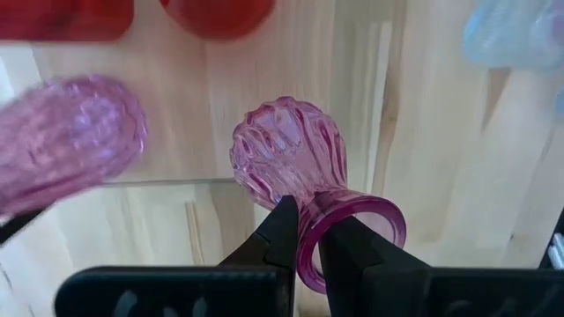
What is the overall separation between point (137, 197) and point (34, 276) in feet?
0.493

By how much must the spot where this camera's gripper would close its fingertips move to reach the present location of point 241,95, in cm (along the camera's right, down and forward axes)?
(-4.1, -6.5, 9.3)

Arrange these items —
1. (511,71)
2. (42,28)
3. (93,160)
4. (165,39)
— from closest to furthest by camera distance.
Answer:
1. (42,28)
2. (93,160)
3. (165,39)
4. (511,71)

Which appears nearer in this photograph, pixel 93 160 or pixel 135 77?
pixel 93 160

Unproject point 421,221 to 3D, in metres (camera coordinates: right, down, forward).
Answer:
(0.152, 0.067, 0.313)

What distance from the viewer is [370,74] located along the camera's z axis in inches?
9.81

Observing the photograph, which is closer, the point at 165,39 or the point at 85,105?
the point at 85,105

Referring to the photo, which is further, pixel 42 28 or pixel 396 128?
pixel 396 128

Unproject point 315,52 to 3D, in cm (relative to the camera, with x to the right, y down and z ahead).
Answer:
(2.1, -7.5, 19.6)

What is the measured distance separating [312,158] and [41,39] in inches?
5.06

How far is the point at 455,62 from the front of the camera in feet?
0.825

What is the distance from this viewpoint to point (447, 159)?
28.7 cm

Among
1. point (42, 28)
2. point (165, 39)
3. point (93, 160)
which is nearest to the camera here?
point (42, 28)

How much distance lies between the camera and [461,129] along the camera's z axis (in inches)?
10.87

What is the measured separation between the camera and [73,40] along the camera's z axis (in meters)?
0.144

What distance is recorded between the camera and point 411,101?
26.2 cm

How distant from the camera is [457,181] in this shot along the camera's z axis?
298 mm

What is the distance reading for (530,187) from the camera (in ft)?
1.010

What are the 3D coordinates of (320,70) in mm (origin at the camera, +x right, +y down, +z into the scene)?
(26, -63, 201)

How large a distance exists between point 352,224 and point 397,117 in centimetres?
21.3

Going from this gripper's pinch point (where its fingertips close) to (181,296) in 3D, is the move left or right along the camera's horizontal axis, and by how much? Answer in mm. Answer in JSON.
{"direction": "left", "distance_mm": 23}

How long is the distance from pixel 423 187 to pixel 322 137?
0.708 feet

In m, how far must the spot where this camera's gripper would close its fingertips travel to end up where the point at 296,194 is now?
0.008

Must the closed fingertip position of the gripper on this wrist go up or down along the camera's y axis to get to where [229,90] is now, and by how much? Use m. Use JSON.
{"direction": "up", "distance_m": 0.069}

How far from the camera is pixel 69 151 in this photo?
14.2cm

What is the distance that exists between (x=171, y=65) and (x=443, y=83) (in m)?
0.231

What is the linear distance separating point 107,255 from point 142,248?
0.038m
